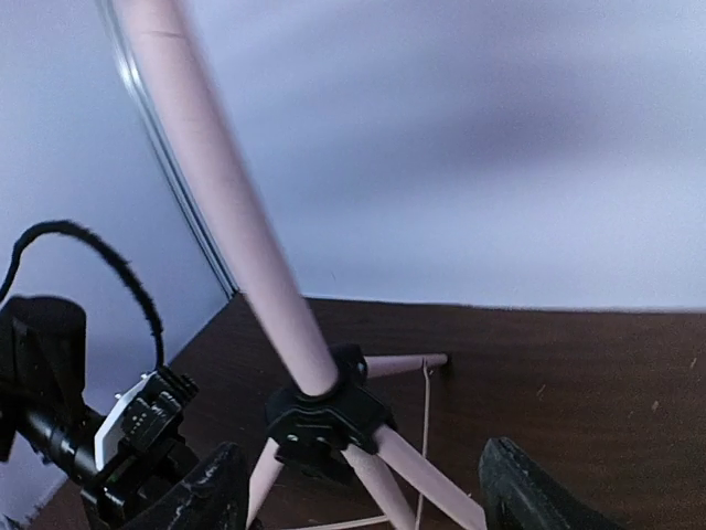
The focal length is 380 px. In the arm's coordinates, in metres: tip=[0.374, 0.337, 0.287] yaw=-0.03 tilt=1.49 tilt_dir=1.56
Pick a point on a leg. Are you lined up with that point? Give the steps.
Leg: pixel (266, 472)
Spot straight below the gripper: below the picture
Error right in the picture ~ -0.077 m
Error up in the picture ~ 0.051 m
Picture right, in the arm's axes = (cos(yaw), sin(yaw)) = (cos(-0.03), sin(-0.03)) = (1.000, -0.030)
Picture up, in the arm's axes = (-sin(yaw), cos(yaw)) = (0.030, 1.000)
Move = error right * picture right + error up * picture up = -0.077 * (1.000, -0.030) + 0.051 * (0.030, 1.000) = (-0.075, 0.053) m
Target = tip + move = (0.374, 0.337) + (-0.075, 0.053) = (0.299, 0.390) m
Distance to move = sqrt((-0.075)**2 + 0.053**2) = 0.092 m
Lined up (within 0.02 m)? 0.092 >= 0.02, so no
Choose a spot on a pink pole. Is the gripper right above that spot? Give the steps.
Pink pole: pixel (398, 453)
Spot straight below the gripper: below the picture
Error right in the picture ~ 0.000 m
Error up in the picture ~ 0.044 m
Picture right, in the arm's axes = (cos(yaw), sin(yaw)) = (cos(-0.03), sin(-0.03)) = (1.000, -0.030)
Picture up, in the arm's axes = (-sin(yaw), cos(yaw)) = (0.030, 1.000)
Move = error right * picture right + error up * picture up = 0.000 * (1.000, -0.030) + 0.044 * (0.030, 1.000) = (0.001, 0.044) m
Target = tip + move = (0.374, 0.337) + (0.001, 0.044) = (0.375, 0.381) m
Distance to move = sqrt(0.001**2 + 0.044**2) = 0.044 m
Lined up (within 0.02 m)? 0.044 >= 0.02, so no
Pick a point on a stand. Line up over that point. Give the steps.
Stand: pixel (172, 72)
Spot straight below the gripper: below the picture
Error right in the picture ~ -0.033 m
Error up in the picture ~ 0.067 m
Picture right, in the arm's axes = (cos(yaw), sin(yaw)) = (cos(-0.03), sin(-0.03)) = (1.000, -0.030)
Picture up, in the arm's axes = (-sin(yaw), cos(yaw)) = (0.030, 1.000)
Move = error right * picture right + error up * picture up = -0.033 * (1.000, -0.030) + 0.067 * (0.030, 1.000) = (-0.031, 0.068) m
Target = tip + move = (0.374, 0.337) + (-0.031, 0.068) = (0.343, 0.405) m
Distance to move = sqrt((-0.031)**2 + 0.068**2) = 0.075 m
Lined up already (within 0.02 m)? 0.075 >= 0.02, so no
